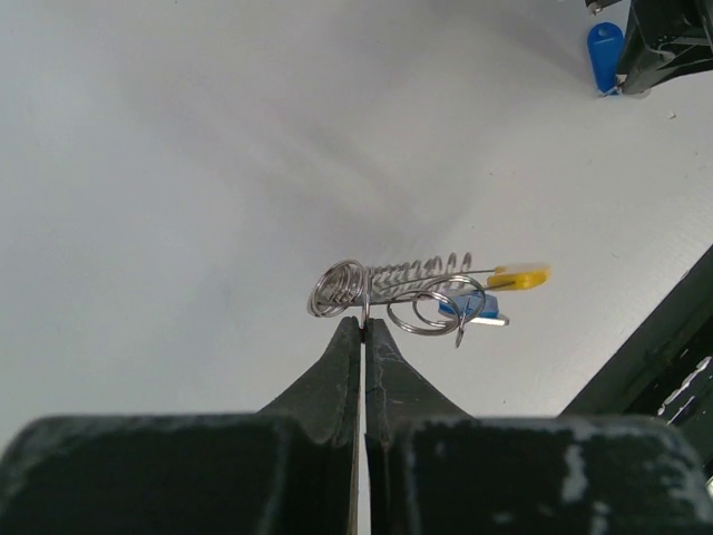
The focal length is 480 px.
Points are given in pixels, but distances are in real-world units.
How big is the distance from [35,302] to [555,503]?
45.6cm

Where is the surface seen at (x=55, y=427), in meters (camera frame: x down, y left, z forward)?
(0.011, 0.021, 0.034)

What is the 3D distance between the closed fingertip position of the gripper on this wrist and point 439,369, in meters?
0.19

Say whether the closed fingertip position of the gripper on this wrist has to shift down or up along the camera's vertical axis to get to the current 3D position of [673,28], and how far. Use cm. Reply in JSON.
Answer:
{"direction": "up", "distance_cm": 11.2}

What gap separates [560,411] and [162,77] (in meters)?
0.38

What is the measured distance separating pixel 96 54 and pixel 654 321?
1.513 ft

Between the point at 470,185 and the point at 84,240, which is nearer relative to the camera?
the point at 470,185

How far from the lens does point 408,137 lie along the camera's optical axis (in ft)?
1.10

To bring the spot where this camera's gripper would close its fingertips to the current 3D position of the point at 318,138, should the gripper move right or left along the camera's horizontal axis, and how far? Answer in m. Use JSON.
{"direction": "left", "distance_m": 0.030}

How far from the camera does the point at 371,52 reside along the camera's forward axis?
0.34 m

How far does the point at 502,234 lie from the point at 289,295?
155 millimetres

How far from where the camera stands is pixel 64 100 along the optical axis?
1.304 ft

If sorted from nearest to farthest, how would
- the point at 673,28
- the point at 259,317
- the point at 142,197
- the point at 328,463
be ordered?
the point at 328,463 → the point at 673,28 → the point at 259,317 → the point at 142,197

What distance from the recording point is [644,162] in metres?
0.30

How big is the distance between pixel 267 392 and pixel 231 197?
14.6 centimetres

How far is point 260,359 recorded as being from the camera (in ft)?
1.15

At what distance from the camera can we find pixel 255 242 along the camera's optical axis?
1.168ft

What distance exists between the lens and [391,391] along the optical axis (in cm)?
8.7

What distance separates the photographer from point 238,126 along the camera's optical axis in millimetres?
363

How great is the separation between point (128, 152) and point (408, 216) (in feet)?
0.75

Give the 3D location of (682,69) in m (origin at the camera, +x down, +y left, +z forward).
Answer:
(-0.106, -0.175, 0.251)

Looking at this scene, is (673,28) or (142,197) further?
(142,197)

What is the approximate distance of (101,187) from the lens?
15.20 inches

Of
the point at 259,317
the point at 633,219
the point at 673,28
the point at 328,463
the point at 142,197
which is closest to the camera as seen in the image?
the point at 328,463

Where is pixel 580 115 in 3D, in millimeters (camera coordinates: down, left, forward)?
(-100, -148, 311)

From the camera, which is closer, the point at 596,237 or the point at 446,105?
the point at 596,237

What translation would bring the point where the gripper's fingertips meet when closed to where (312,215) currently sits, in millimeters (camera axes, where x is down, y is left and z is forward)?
(-56, 34, 198)
